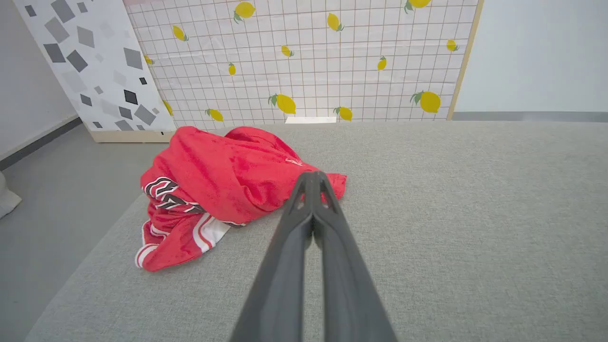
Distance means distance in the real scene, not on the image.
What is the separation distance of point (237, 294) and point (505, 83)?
1347mm

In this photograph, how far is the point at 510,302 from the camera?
0.623 ft

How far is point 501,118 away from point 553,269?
1202mm

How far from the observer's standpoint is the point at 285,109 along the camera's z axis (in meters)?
1.013

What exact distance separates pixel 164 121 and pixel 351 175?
43.82 inches

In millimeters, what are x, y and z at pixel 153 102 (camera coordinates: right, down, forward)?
(-707, -276, 1065)

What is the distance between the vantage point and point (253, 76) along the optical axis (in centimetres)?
94.1

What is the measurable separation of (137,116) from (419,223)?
4.352 ft

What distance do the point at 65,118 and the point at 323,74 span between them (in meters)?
1.735

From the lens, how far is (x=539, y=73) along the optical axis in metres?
0.970

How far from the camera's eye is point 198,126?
1.118 meters

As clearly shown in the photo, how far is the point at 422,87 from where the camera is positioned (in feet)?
2.916

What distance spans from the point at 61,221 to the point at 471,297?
126.4cm

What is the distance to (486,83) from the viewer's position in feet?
3.358

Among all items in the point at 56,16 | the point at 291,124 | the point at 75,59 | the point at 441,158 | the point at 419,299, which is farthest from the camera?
the point at 75,59

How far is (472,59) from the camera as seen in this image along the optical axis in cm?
97.3

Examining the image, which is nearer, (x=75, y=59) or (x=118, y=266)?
(x=118, y=266)

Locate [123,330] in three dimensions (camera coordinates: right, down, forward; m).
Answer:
(-0.169, 0.159, 0.203)

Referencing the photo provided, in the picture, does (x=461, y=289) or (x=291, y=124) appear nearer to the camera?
(x=461, y=289)

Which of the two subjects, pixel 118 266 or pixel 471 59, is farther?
pixel 471 59

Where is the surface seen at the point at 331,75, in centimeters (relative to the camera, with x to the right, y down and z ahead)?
(10.6, -33.5, 90.4)

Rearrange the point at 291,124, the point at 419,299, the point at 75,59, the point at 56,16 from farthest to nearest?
the point at 75,59
the point at 56,16
the point at 291,124
the point at 419,299

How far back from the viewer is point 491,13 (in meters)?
0.870
